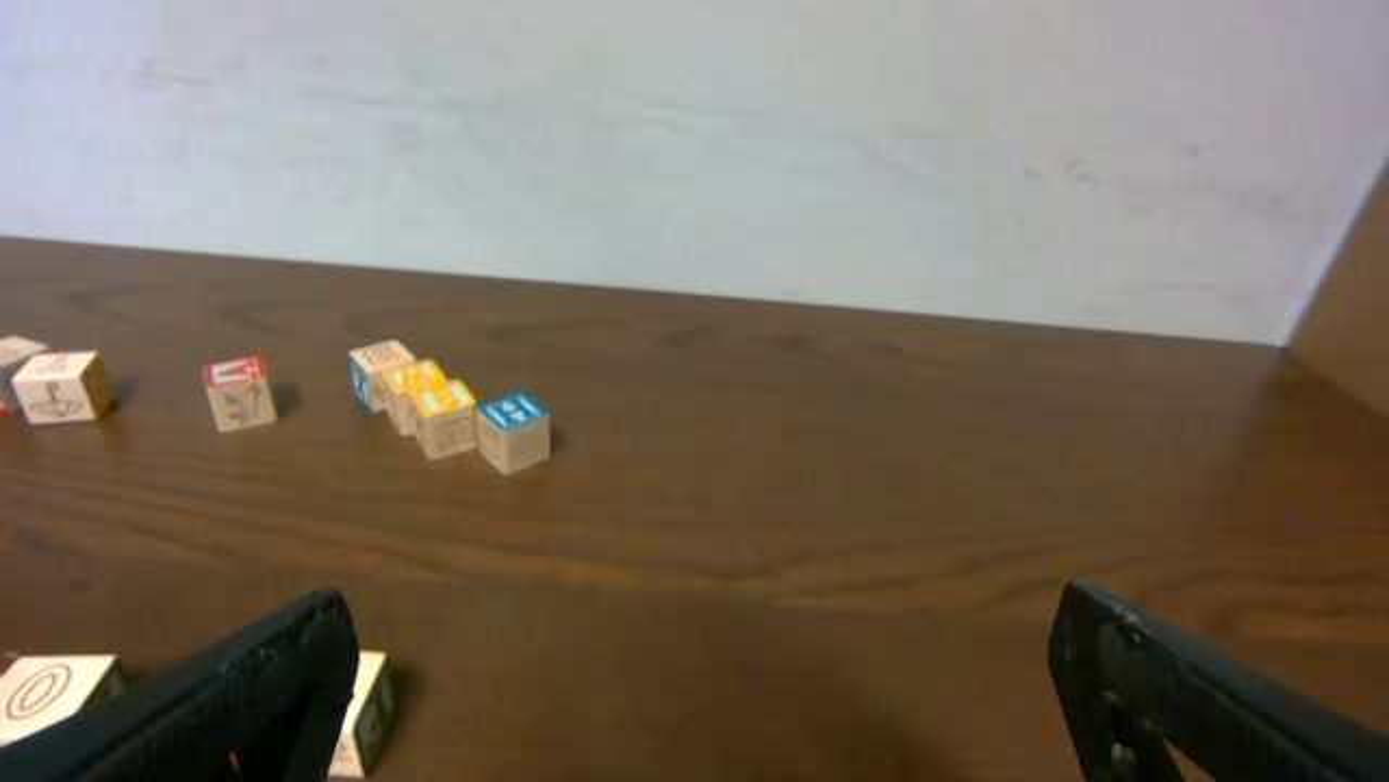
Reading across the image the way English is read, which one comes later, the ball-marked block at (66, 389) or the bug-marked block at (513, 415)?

the bug-marked block

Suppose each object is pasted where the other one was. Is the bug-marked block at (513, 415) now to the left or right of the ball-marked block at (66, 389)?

left

